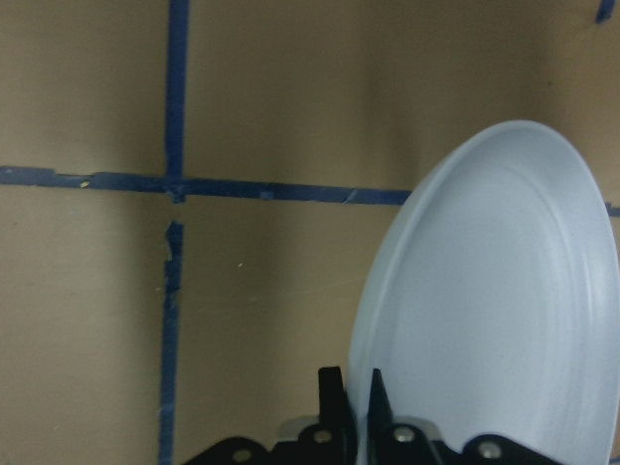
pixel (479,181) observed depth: 19.4 centimeters
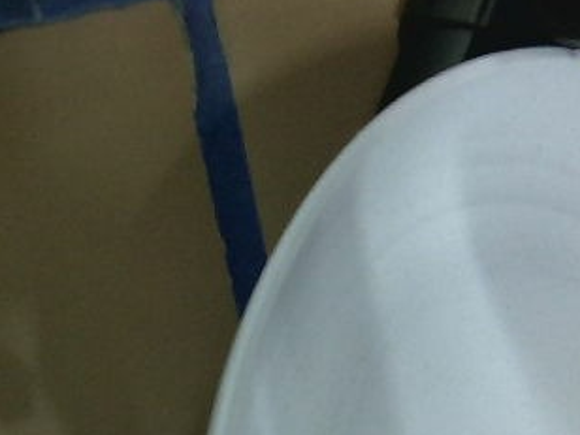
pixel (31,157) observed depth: 16.8 centimeters
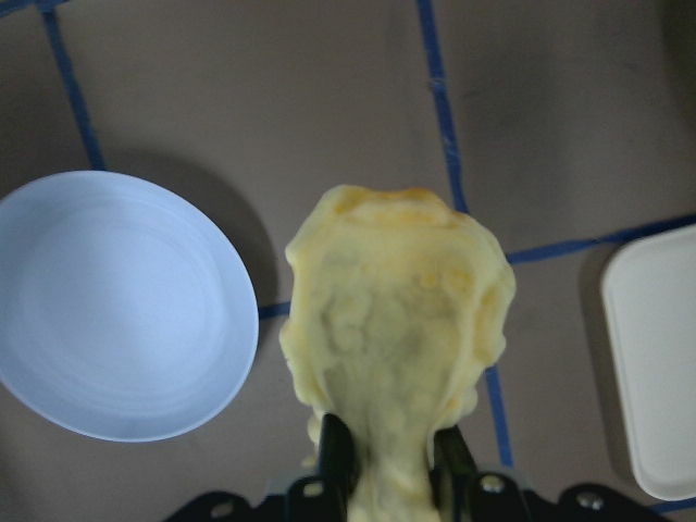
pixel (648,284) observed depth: 35.7 centimeters
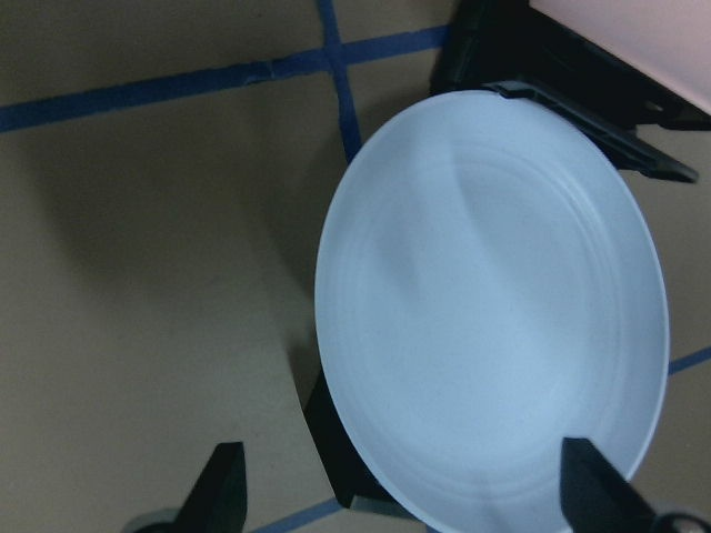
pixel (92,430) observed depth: 24.6 centimeters
